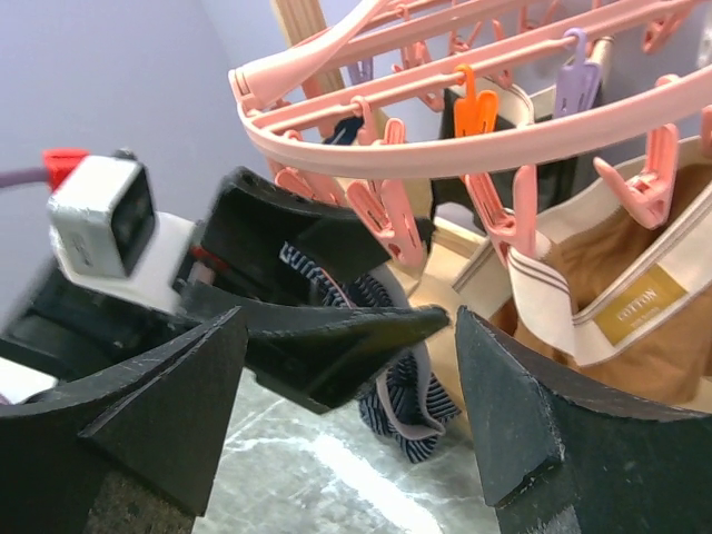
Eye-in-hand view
[INFO] measured depth of point [107, 224]: 18 centimetres
[INFO] measured depth of point [333, 349]: 21 centimetres
[INFO] measured depth of point [389, 150]: 19 centimetres
[INFO] measured depth of point [624, 193]: 22 centimetres
